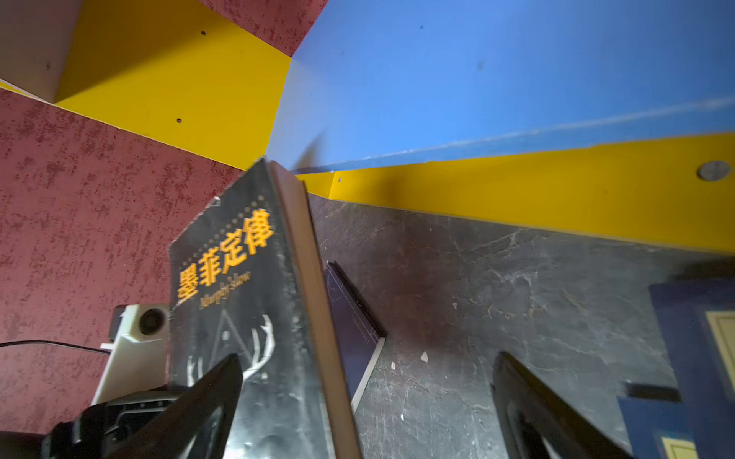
**Question:** How much further along its pointing direction must the tool tip go to reach the level of the black book at x=249, y=292 (millimeters)?
**Answer:** 75

**Question:** The black book at x=249, y=292 is to the right of the end effector, true?
**Answer:** No

